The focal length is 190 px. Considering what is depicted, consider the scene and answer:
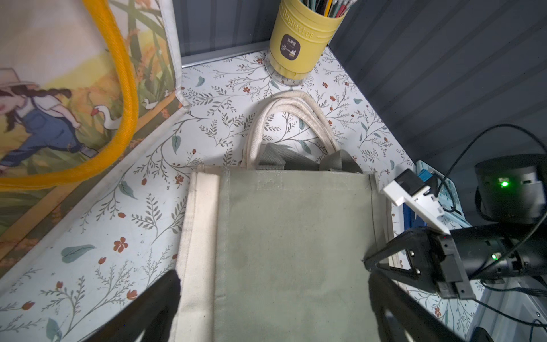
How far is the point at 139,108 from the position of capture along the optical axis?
10.27 inches

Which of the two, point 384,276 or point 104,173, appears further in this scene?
point 104,173

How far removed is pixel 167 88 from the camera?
0.281m

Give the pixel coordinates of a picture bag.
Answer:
(44, 88)

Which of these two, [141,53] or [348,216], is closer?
[141,53]

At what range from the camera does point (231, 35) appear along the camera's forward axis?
424mm

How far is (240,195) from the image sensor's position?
0.261 meters

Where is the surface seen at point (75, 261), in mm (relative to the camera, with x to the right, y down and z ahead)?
(-241, 103, 232)

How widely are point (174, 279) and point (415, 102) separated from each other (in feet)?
2.020

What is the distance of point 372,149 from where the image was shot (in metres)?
0.462

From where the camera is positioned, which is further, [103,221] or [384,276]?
[103,221]

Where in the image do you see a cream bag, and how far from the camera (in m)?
(198,236), 0.257 m

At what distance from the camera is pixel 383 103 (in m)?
0.558

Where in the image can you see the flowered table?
(97, 207)

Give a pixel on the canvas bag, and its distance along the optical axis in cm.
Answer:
(290,251), 26.0 cm

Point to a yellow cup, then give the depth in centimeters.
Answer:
[299, 44], 34.6 centimeters

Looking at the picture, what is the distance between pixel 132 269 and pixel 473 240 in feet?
1.396

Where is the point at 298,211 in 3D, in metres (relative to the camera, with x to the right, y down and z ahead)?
(0.036, 0.054, 0.273)

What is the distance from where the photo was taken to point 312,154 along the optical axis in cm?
40.1

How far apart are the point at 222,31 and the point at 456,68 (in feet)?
1.653

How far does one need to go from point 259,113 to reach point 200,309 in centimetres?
29.7

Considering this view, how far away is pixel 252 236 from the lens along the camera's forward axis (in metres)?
0.258
